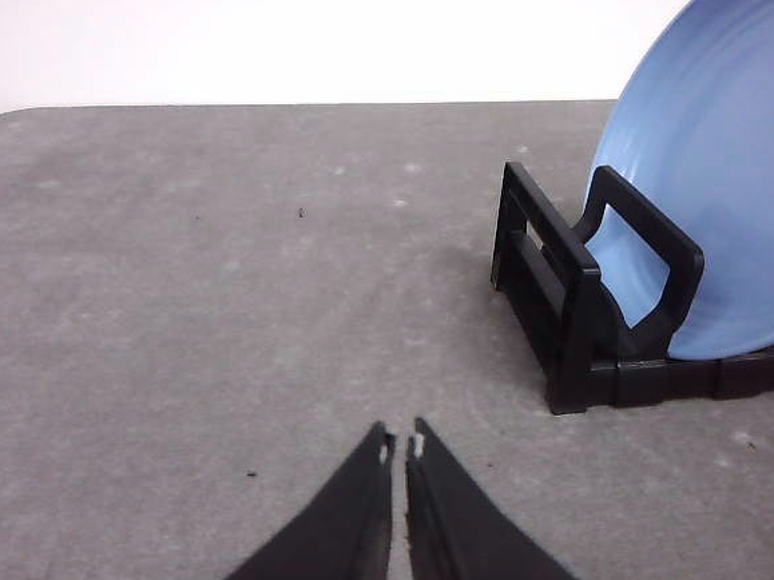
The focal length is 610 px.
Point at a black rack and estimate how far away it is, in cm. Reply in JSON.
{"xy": [600, 361], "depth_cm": 28.5}
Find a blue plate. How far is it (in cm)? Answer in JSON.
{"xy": [707, 132], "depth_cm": 33.3}
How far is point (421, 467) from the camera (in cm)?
10.2
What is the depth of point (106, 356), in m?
0.32
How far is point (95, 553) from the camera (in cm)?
22.5
